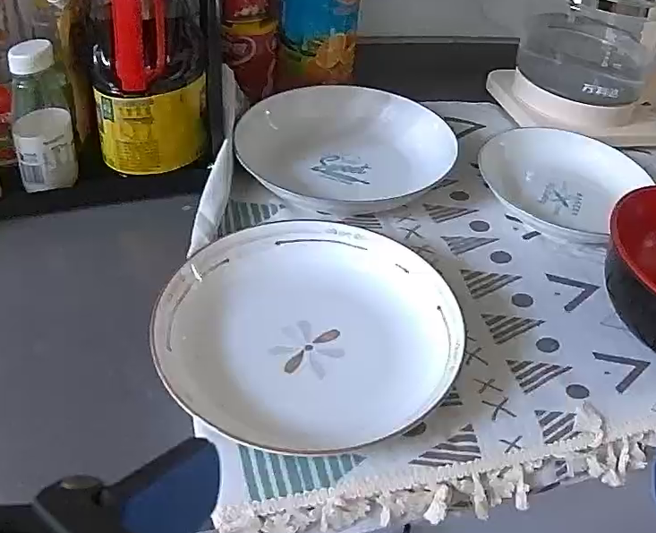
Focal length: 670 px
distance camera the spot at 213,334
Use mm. 440
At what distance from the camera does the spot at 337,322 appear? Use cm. 45.6
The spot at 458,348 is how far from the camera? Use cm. 40.4
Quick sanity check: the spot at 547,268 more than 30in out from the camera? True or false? False
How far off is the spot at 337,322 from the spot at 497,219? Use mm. 190
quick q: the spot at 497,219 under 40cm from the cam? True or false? False
